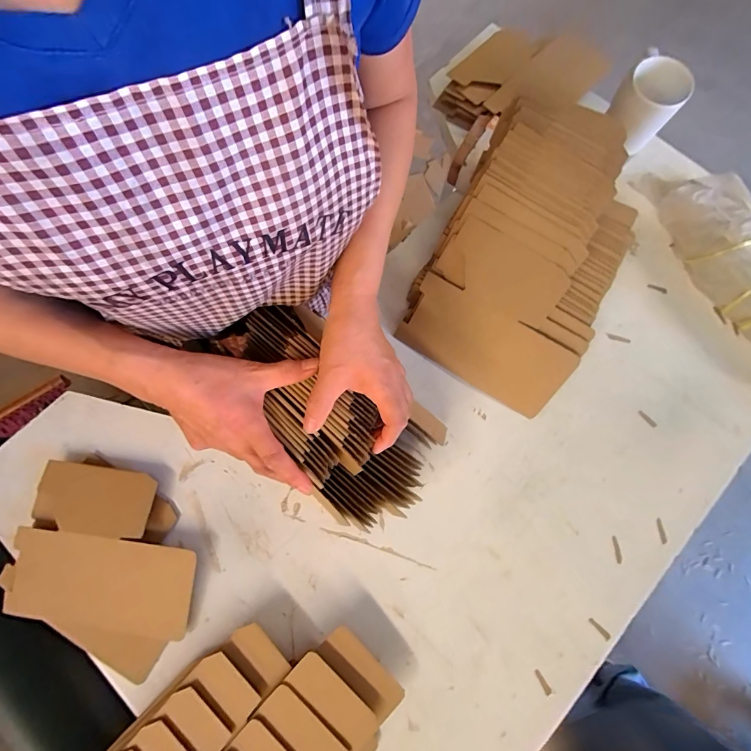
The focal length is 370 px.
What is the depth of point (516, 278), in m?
0.452
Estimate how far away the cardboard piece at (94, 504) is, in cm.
50.2
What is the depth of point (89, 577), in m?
0.471
